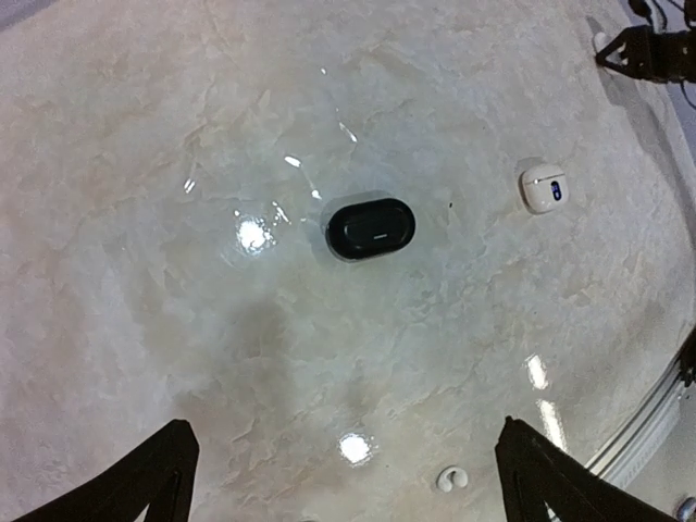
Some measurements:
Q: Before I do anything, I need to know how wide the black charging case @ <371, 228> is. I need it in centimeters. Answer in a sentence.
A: The black charging case @ <371, 228> has a width of 3.9 centimeters.
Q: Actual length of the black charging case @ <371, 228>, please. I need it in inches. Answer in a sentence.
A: The longest side of the black charging case @ <371, 228> is approximately 2.7 inches.
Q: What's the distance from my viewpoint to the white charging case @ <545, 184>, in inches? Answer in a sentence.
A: The distance from the camera to the white charging case @ <545, 184> is 12.1 inches.
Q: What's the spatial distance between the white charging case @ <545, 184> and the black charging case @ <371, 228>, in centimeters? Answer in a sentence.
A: The distance of the white charging case @ <545, 184> from the black charging case @ <371, 228> is about 17.9 centimeters.
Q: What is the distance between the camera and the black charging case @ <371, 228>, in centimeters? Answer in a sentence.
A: The camera is separated from the black charging case @ <371, 228> by 26.3 centimeters.
